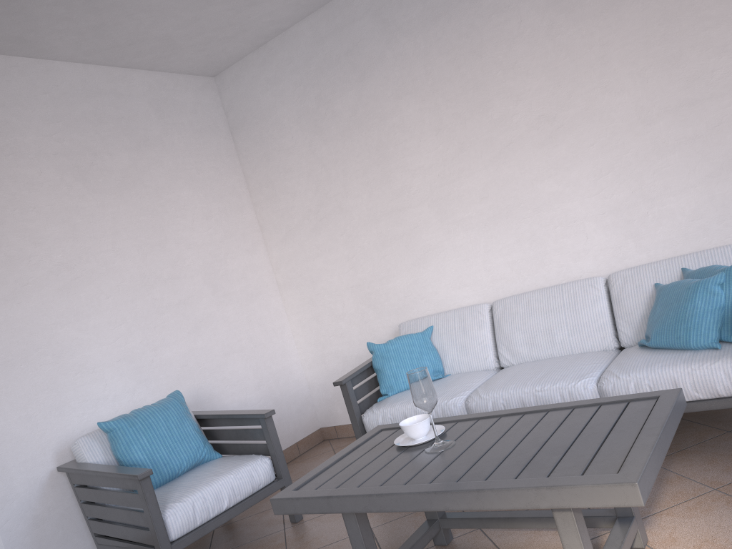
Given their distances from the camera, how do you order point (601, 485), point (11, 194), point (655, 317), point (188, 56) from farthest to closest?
1. point (188, 56)
2. point (11, 194)
3. point (655, 317)
4. point (601, 485)

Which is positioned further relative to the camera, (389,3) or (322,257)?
(322,257)

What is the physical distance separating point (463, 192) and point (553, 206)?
0.56 metres

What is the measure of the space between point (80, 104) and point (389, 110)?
1.91 meters

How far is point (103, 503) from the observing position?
10.2 ft

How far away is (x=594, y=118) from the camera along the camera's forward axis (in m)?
3.37

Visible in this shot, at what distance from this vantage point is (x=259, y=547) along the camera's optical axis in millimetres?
3102

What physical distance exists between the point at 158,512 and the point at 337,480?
3.29 ft

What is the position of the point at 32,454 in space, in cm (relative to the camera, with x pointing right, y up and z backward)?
(-167, -90, -318)

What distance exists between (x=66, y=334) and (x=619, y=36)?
332 centimetres

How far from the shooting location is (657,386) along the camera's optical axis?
8.64ft

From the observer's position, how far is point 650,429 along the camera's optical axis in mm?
1799

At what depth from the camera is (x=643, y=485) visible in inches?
60.0

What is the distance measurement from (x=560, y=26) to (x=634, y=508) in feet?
8.08

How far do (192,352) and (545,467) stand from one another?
111 inches

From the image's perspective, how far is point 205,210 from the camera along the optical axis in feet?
14.6

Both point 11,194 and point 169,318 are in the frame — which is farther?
point 169,318

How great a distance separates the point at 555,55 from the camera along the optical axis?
3.42 m

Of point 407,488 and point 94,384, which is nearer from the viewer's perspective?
point 407,488

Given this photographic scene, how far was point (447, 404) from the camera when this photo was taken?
3.24 m

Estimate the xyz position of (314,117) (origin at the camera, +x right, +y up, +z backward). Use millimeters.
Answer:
(-353, 1083, -4377)

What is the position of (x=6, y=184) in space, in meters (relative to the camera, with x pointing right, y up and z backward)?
(-1.93, 0.49, -3.41)

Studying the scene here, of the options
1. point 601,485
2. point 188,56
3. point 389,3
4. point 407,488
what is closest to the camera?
point 601,485
